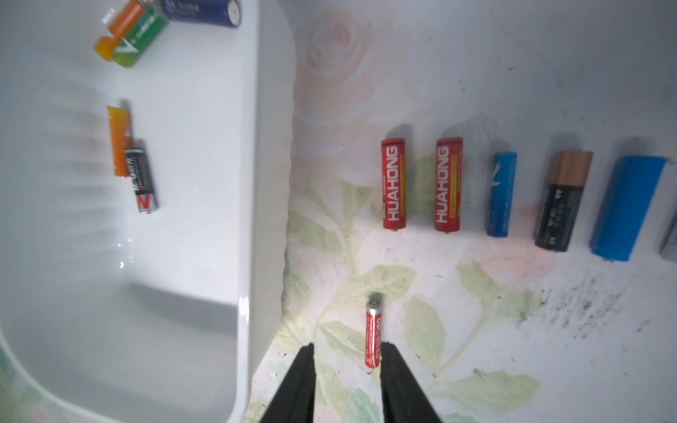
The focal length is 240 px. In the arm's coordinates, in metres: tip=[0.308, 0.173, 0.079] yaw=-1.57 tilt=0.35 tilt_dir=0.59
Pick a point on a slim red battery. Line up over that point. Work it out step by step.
Slim red battery: pixel (372, 353)
Spot straight below the gripper: (360, 279)
Error right in the picture: about 0.010 m
Error up in the picture: about -0.044 m
Picture right, in the arm's axes = (cos(yaw), sin(yaw)) = (cos(-1.57), sin(-1.57)) = (0.001, -1.000)
Picture up, in the arm's axes = (-sin(yaw), cos(yaw)) = (1.000, 0.001)
Move = error right * picture right + error up * picture up = 0.010 * (0.001, -1.000) + (-0.044) * (1.000, 0.001) = (-0.044, -0.010) m
Goal = tip + move = (0.308, 0.173) + (-0.044, -0.010) = (0.264, 0.163) m
Distance to move = sqrt((-0.044)^2 + (-0.010)^2) = 0.045 m
Lined up already (within 0.02 m)? 0.045 >= 0.02, so no
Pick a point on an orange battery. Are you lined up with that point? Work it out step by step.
Orange battery: pixel (118, 115)
Spot straight below the gripper: (360, 279)
Error right in the picture: about -0.163 m
Error up in the picture: about 0.101 m
Picture right, in the arm's axes = (cos(yaw), sin(yaw)) = (cos(-1.57), sin(-1.57)) = (0.001, -1.000)
Picture up, in the arm's axes = (-sin(yaw), cos(yaw)) = (1.000, 0.001)
Move = error right * picture right + error up * picture up = -0.163 * (0.001, -1.000) + 0.101 * (1.000, 0.001) = (0.101, 0.163) m
Goal = tip + move = (0.308, 0.173) + (0.101, 0.163) = (0.409, 0.336) m
Distance to move = sqrt(0.101^2 + 0.163^2) = 0.192 m
Lined up (within 0.02 m)? 0.192 >= 0.02, so no
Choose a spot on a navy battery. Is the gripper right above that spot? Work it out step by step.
Navy battery: pixel (504, 159)
Spot straight below the gripper: (360, 279)
Error right in the picture: about 0.075 m
Error up in the picture: about 0.073 m
Picture right, in the arm's axes = (cos(yaw), sin(yaw)) = (cos(-1.57), sin(-1.57)) = (0.001, -1.000)
Picture up, in the arm's axes = (-sin(yaw), cos(yaw)) = (1.000, 0.001)
Move = error right * picture right + error up * picture up = 0.075 * (0.001, -1.000) + 0.073 * (1.000, 0.001) = (0.073, -0.075) m
Goal = tip + move = (0.308, 0.173) + (0.073, -0.075) = (0.381, 0.098) m
Distance to move = sqrt(0.073^2 + (-0.075)^2) = 0.105 m
Lined up (within 0.02 m)? 0.105 >= 0.02, so no
